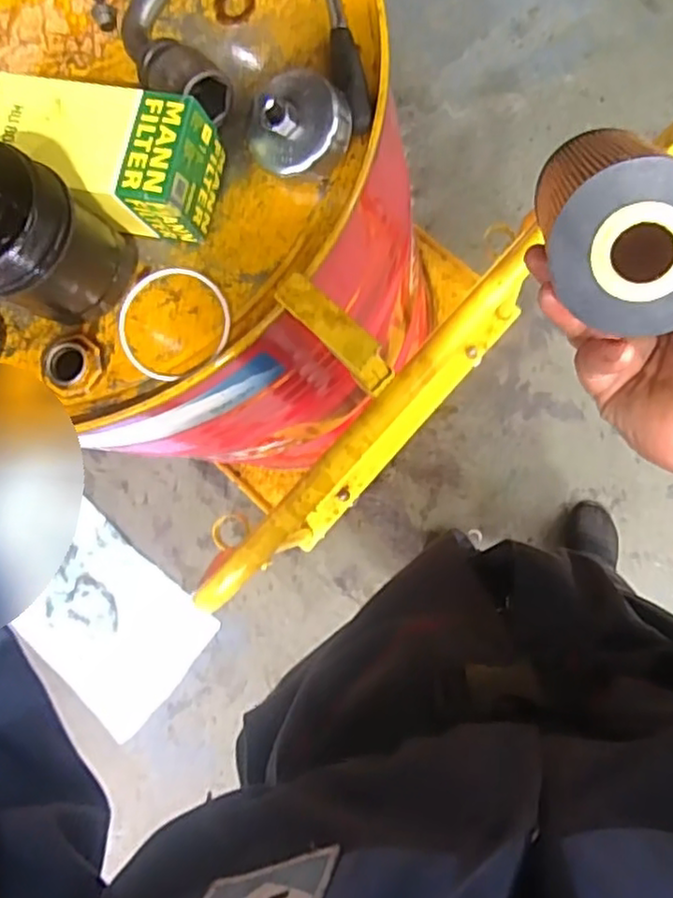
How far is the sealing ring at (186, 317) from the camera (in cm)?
51.0
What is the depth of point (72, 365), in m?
0.507
